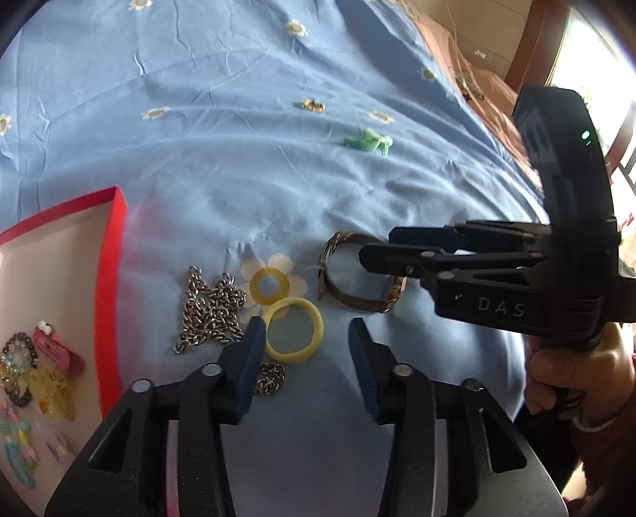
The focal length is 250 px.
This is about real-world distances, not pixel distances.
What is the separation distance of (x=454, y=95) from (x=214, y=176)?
0.594 metres

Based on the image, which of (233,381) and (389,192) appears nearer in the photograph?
(233,381)

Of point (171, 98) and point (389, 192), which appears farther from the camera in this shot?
point (171, 98)

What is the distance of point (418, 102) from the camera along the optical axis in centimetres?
42.4

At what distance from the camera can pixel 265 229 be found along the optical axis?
0.579ft

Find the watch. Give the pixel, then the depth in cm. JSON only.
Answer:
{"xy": [350, 274], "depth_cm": 16.3}

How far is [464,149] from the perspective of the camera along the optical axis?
39.0cm

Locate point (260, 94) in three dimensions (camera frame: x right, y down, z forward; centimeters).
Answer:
(-6.9, -25.3, 30.3)

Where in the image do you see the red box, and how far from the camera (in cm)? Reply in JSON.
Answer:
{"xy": [107, 278], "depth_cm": 11.9}

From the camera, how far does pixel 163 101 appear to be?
26.3cm

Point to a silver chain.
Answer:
(210, 310)

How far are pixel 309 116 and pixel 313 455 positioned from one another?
12.39 inches

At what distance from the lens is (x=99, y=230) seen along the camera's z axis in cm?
15.1

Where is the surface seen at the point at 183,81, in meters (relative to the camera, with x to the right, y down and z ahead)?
(-0.195, -0.285, 0.273)

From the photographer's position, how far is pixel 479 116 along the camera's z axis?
57.5 cm

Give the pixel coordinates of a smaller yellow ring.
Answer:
(269, 284)

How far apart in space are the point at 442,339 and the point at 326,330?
7.7cm

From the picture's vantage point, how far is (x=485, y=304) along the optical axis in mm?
75

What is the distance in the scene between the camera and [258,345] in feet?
0.325

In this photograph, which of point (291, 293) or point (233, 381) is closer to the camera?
point (233, 381)

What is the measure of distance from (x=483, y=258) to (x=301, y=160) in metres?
0.177
